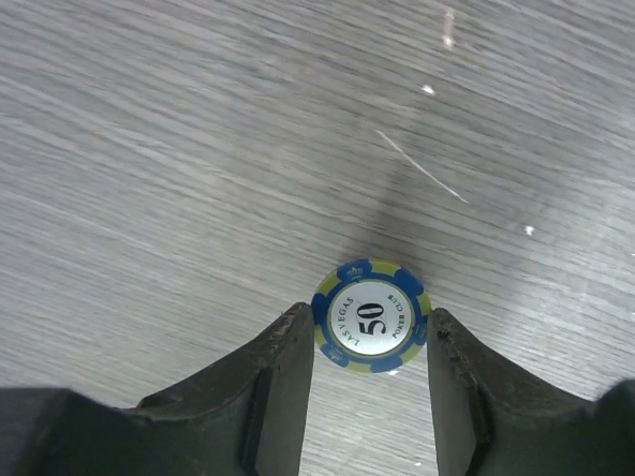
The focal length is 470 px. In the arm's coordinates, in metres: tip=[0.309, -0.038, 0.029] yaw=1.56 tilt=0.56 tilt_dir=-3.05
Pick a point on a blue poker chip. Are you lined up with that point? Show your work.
Blue poker chip: at (370, 300)
Going straight down, the gripper lands at: (367, 315)
Offset right in the picture ≈ 0.001 m
Offset up in the picture ≈ 0.005 m
Picture right, in the arm's axes = (cos(yaw), sin(yaw)) = (cos(1.56), sin(1.56)) = (0.011, 1.000)
Picture up, in the arm's axes = (-sin(yaw), cos(yaw)) = (-1.000, 0.011)
Move = offset right · picture right + offset up · picture up = 0.001 · (0.011, 1.000) + 0.005 · (-1.000, 0.011) = (-0.005, 0.001) m
Goal = tip + move = (0.309, -0.038) + (-0.005, 0.001) = (0.304, -0.037) m
Length of the move = √((-0.005)² + 0.001²) = 0.005 m
Lined up (within 0.02 m)? 0.005 < 0.02, so yes
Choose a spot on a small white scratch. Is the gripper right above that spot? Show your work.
Small white scratch: at (386, 138)
Going straight down, the gripper lands at: (367, 315)
Offset right in the picture ≈ 0.005 m
Offset up in the picture ≈ 0.054 m
Picture right, in the arm's axes = (cos(yaw), sin(yaw)) = (cos(1.56), sin(1.56)) = (0.011, 1.000)
Picture up, in the arm's axes = (-sin(yaw), cos(yaw)) = (-1.000, 0.011)
Move = offset right · picture right + offset up · picture up = 0.005 · (0.011, 1.000) + 0.054 · (-1.000, 0.011) = (-0.054, 0.006) m
Goal = tip + move = (0.309, -0.038) + (-0.054, 0.006) = (0.255, -0.032) m
Length of the move = √((-0.054)² + 0.006²) = 0.054 m
Lined up (within 0.02 m)? 0.054 ≥ 0.02, so no
